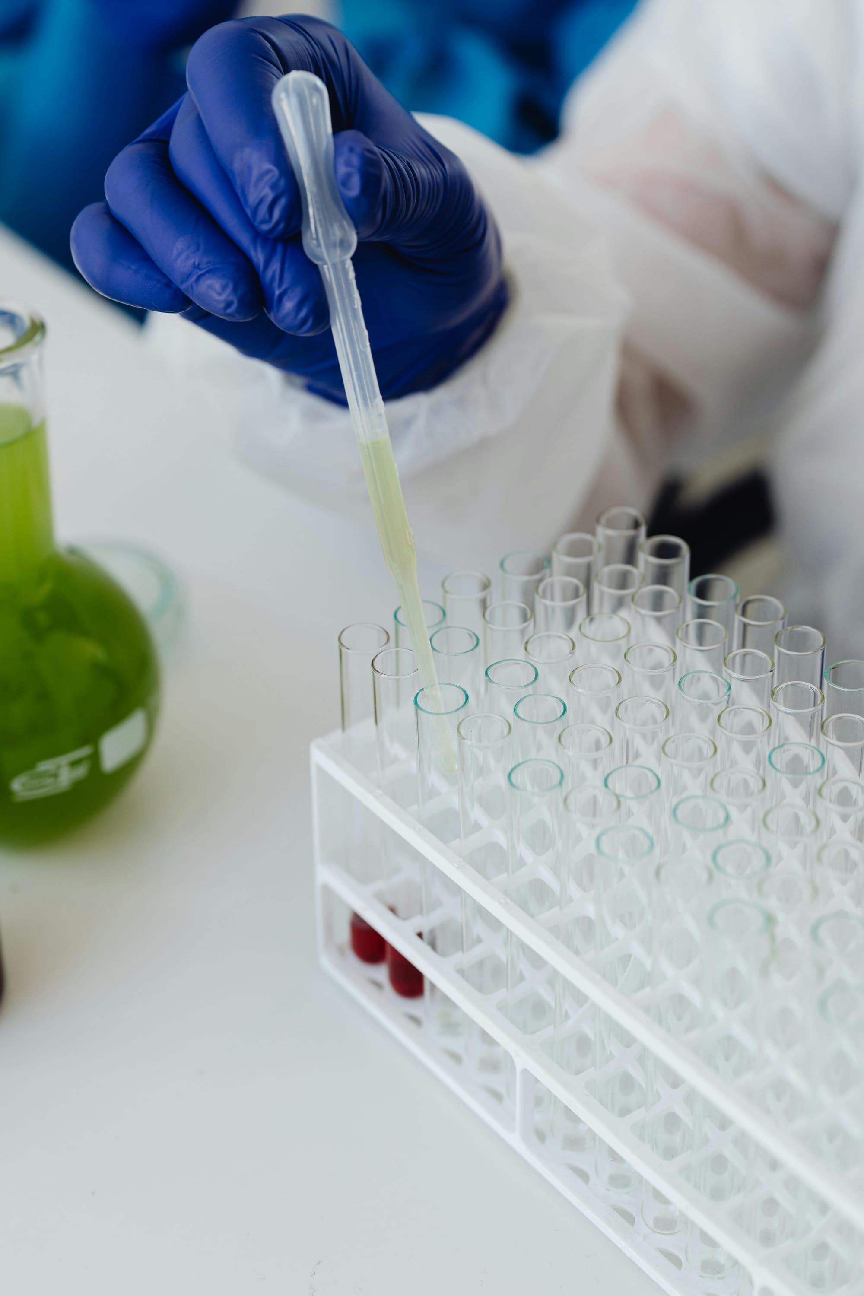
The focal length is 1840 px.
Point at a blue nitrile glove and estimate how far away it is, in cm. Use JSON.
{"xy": [250, 215], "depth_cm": 38.5}
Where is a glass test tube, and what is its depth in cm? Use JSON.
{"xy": [484, 789], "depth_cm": 39.1}
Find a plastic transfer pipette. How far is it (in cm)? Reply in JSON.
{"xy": [351, 346], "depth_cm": 38.4}
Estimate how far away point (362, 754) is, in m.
0.41
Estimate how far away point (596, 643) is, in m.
0.41
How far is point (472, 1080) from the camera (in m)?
0.40
